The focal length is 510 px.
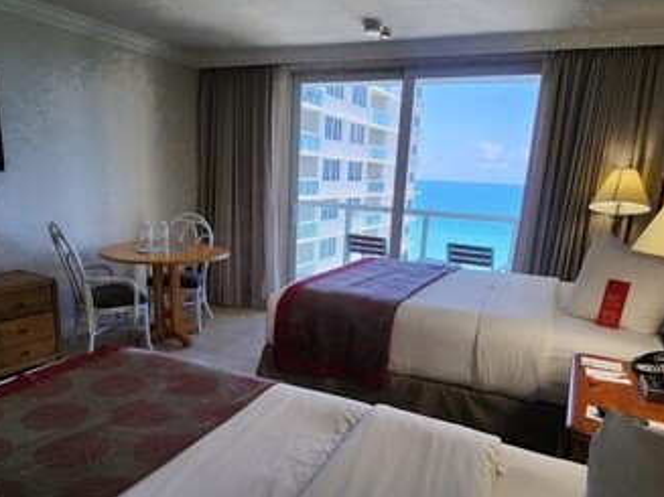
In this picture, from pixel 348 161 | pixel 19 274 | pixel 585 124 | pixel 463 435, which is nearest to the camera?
pixel 463 435

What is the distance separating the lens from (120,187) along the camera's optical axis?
436 centimetres

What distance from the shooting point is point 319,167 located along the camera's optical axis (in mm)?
5395

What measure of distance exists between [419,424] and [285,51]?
3.98m

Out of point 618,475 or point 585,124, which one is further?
point 585,124

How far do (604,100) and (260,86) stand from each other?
9.16ft

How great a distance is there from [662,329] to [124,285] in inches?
131

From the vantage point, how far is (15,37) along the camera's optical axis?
3.48 metres

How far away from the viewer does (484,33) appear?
4.02m

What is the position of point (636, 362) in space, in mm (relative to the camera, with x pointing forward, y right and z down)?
(1918, 1142, 443)

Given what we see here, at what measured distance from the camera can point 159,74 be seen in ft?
15.4

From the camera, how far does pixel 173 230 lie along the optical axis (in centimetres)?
497

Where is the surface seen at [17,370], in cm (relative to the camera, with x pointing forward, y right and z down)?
(303, -198, 78)

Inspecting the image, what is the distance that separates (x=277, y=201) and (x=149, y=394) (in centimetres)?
356

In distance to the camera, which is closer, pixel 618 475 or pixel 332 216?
pixel 618 475

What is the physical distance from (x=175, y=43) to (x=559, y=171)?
3.35m

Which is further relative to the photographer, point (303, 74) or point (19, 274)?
point (303, 74)

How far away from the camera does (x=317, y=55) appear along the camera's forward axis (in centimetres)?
458

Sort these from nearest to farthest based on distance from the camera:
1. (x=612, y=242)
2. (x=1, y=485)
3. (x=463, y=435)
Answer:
(x=1, y=485)
(x=463, y=435)
(x=612, y=242)

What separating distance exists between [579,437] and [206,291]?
155 inches

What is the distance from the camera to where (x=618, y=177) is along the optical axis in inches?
139

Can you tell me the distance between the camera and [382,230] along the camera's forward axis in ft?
16.3

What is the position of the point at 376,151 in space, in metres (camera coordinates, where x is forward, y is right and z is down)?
(6.09, 0.49, -1.06)
